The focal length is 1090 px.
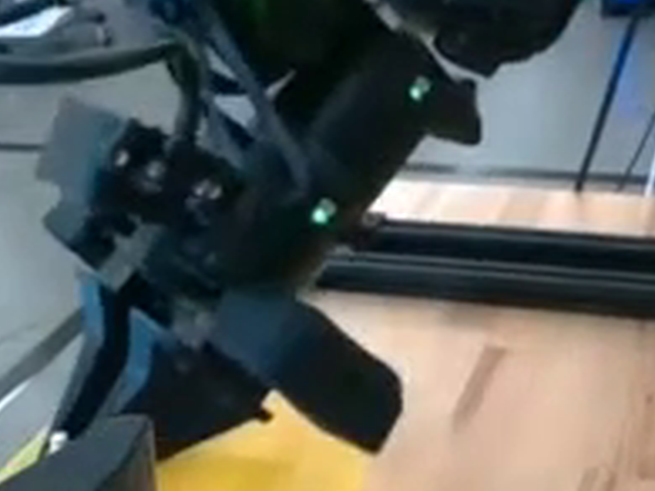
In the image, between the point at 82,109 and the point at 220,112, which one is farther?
the point at 220,112

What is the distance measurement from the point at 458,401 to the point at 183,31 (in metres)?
0.288

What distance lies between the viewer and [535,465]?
53.1 cm

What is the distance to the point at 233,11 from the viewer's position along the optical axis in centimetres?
36.8

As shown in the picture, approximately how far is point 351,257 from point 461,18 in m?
0.337

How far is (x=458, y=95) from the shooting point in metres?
0.419

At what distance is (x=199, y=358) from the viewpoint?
36.0cm

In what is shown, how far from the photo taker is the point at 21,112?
386.1 cm

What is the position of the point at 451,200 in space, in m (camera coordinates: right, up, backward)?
(0.092, 0.033, -0.813)

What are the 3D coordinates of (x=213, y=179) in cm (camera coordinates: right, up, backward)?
(-3.9, 2.2, -36.9)

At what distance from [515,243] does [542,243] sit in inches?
0.69

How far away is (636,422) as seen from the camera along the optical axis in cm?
55.4

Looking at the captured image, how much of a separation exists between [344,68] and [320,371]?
0.125m

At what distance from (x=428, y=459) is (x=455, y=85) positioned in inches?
8.29

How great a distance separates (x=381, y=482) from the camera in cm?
53.2

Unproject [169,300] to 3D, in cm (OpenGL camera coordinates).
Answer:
(-5.8, -2.1, -40.2)

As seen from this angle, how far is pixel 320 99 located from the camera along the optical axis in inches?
15.59

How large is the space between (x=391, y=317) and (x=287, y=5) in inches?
13.03

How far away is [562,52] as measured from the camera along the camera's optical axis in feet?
12.874
